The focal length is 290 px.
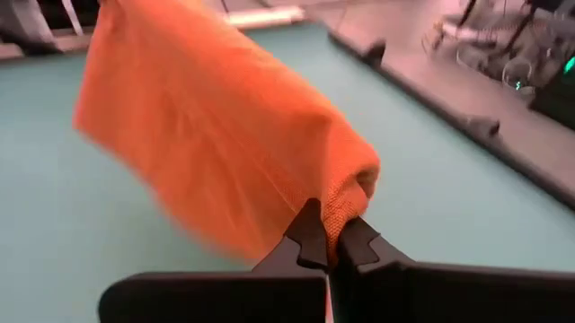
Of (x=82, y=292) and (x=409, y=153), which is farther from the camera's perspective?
(x=409, y=153)

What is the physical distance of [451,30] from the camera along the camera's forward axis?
2.705 metres

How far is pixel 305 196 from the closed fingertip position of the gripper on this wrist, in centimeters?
2.1

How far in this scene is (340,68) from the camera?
58.7 cm

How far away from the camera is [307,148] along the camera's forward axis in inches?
4.72

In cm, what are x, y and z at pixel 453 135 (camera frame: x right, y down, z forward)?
(26.2, -4.4, 46.6)

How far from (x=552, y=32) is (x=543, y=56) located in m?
0.160

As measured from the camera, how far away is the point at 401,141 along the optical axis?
44.8 cm

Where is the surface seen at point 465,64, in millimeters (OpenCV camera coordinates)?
(1540, -873, 2532)

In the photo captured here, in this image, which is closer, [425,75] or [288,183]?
[288,183]

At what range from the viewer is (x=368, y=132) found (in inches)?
17.96

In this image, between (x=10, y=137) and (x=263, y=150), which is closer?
(x=263, y=150)

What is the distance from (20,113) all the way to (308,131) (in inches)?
19.52

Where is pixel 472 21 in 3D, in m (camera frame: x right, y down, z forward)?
(1.735, -1.363, 2.749)

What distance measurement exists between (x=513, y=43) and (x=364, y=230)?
10.253 feet

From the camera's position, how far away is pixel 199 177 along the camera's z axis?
17.8cm

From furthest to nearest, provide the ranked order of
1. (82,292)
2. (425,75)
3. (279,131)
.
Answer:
(425,75), (82,292), (279,131)

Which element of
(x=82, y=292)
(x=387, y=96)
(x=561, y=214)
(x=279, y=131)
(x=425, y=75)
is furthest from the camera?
(x=425, y=75)

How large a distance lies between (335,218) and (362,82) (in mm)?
517

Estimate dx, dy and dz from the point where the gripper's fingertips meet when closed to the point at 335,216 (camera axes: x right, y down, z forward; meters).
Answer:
(0.003, -0.003, -0.023)

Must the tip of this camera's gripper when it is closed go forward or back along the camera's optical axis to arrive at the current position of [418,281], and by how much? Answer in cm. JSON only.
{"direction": "back", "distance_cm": 7.2}

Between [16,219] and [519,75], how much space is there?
117.73 inches

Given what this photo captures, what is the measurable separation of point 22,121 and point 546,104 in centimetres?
276.6

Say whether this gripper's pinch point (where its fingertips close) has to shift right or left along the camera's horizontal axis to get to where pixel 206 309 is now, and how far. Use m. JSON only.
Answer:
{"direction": "left", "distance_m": 0.021}

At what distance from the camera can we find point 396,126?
47.4 centimetres

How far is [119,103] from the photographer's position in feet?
0.661

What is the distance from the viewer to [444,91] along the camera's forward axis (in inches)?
86.72
